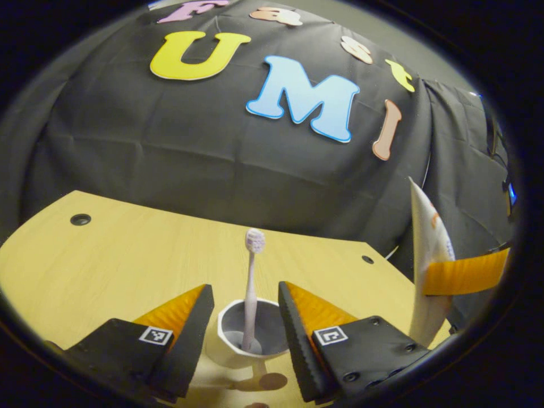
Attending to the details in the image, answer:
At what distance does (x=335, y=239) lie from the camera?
773mm

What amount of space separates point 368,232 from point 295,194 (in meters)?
0.475

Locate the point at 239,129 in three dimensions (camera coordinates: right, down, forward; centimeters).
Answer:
(-9.2, -26.4, 51.4)

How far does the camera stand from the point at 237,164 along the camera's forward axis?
21.71 inches

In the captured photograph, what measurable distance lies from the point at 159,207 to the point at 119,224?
19.6 centimetres

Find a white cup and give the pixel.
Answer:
(226, 354)

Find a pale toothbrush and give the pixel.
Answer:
(250, 283)

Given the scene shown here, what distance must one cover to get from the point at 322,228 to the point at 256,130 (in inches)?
19.67

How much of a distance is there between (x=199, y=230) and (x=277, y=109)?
489 mm

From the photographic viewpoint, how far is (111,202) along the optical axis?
399mm

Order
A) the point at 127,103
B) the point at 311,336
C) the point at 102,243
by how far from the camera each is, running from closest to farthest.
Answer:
1. the point at 311,336
2. the point at 102,243
3. the point at 127,103

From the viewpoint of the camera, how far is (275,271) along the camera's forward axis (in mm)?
389

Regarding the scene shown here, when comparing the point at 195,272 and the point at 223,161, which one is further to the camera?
the point at 223,161

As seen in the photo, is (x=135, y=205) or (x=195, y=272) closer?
(x=195, y=272)

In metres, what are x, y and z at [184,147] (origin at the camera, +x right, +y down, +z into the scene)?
(-0.261, -0.202, 0.483)

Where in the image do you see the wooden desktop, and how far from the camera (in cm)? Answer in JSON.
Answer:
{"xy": [118, 255], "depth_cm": 24.1}

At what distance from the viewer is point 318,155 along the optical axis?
2.023 feet

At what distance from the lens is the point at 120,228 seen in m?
0.314

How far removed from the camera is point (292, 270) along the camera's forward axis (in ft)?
1.337

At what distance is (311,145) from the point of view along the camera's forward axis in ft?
1.961
